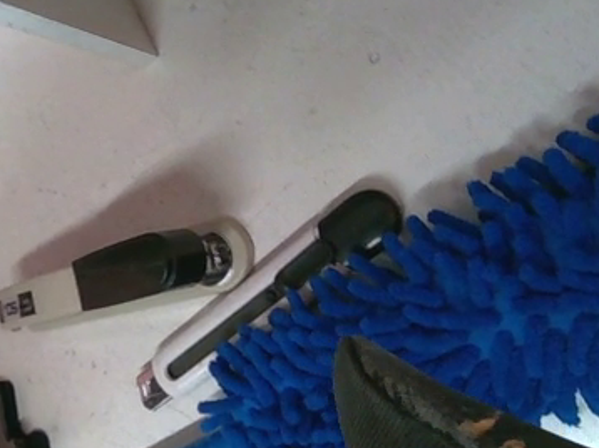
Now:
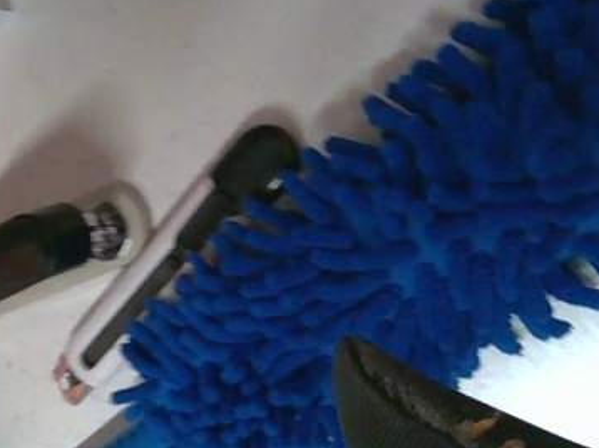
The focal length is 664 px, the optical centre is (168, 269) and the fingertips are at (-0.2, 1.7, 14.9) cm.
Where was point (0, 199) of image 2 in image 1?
[117, 216]
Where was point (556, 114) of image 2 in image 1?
out of view
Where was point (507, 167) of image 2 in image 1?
[593, 260]
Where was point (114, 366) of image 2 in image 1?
[197, 381]
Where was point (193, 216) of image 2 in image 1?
[295, 258]
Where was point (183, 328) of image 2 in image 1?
[273, 355]
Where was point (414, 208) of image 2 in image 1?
[505, 281]
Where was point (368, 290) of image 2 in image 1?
[450, 346]
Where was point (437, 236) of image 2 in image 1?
[520, 309]
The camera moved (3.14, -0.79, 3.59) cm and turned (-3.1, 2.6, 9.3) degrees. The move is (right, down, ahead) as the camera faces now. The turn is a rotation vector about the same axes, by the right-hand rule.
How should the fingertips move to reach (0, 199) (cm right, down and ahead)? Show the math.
Match in image 1: (117, 216)
Lens distortion: small
Corrected for the turn = (117, 216) rotated by (3.1, -2.6, -9.3) degrees = (75, 191)
Shift in x = 75 - 0 = 75 px
Pixels from centre = 75 - 168 = -93 px
Depth = (focal length * move right - pixels from centre * move ahead) / shift = (664 * 3.14 - (-93) * 3.59) / 75 = (2084.96 - (-333.87)) / 75 = 2418.83 / 75 = 32.3 cm
Right of the camera = (x - centre x) * depth / focal length = (0 - 168) * 32.3 / 664 = -8.2 cm
Down from the camera = (y - centre y) * depth / focal length = (199 - 269) * 32.3 / 664 = -3.4 cm
Offset = (right, down, depth) - fingertips = (-8.2, -3.4, 32.3) - (-0.2, 1.7, 14.9) = (-8.0, -5.1, 17.4) cm
Between the fingers? no
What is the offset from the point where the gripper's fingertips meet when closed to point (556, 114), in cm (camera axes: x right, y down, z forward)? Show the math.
Match in image 1: out of view, so can't triangulate
Depth by eye ≈ 18.0 cm
Right of the camera = (x - centre x) * depth / focal length = (556 - 168) * 18.0 / 664 = 10.5 cm
Down from the camera = (y - centre y) * depth / focal length = (114 - 269) * 18.0 / 664 = -4.2 cm
Offset = (right, down, depth) - fingertips = (10.5, -4.2, 18.0) - (-0.2, 1.7, 14.9) = (10.7, -5.9, 3.1) cm
Between the fingers? no
